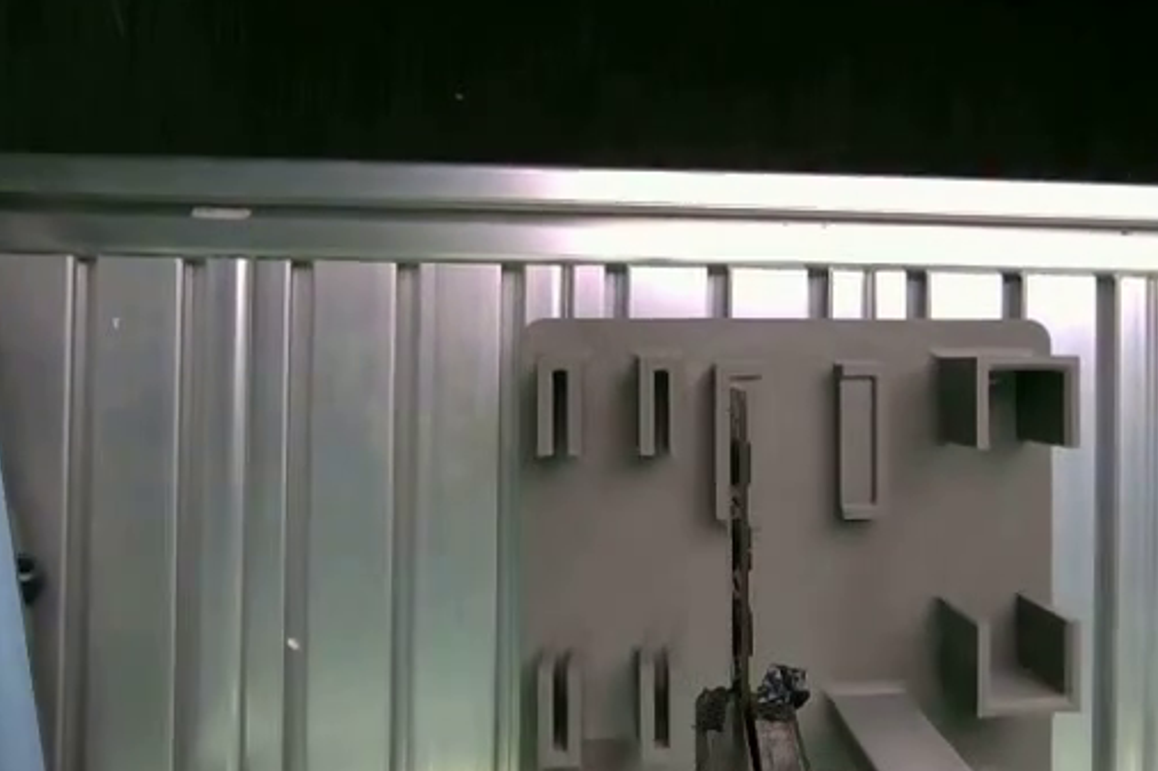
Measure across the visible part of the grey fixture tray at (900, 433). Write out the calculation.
Physical span ≈ 20.5 cm
Edge pixels: (522, 565), (1049, 565)
Apparent span = 1049 − 522 = 527 px
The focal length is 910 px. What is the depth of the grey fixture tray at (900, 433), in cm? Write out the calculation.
Depth = focal length × physical span / apparent span = 910 × 20.5 / 527 = 35.4 cm
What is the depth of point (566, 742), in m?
0.32
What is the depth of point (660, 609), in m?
0.34
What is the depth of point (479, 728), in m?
0.34
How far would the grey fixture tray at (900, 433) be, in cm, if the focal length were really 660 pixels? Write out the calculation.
Depth = focal length × physical span / apparent span = 660 × 20.5 / 527 = 25.7 cm
